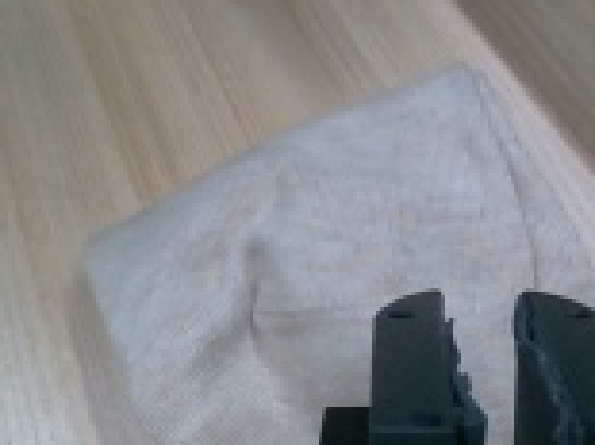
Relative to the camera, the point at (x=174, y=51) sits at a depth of 9 inches.
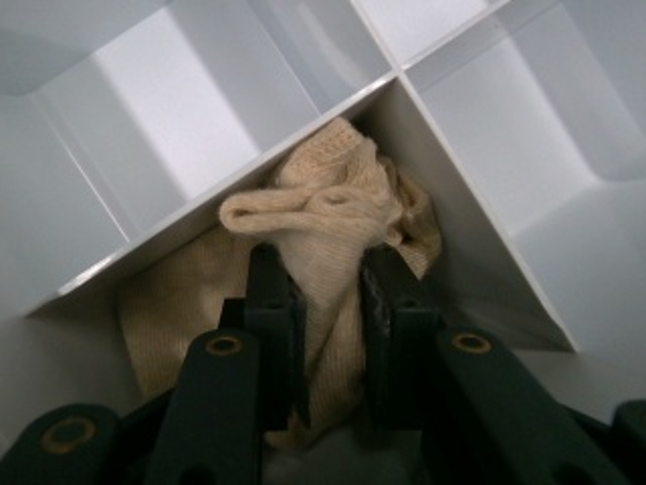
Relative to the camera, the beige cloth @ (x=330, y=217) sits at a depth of 3 inches.
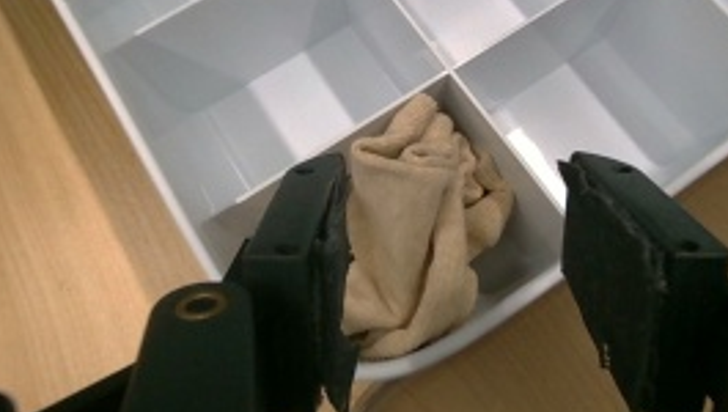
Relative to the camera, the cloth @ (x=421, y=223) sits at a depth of 6 inches.
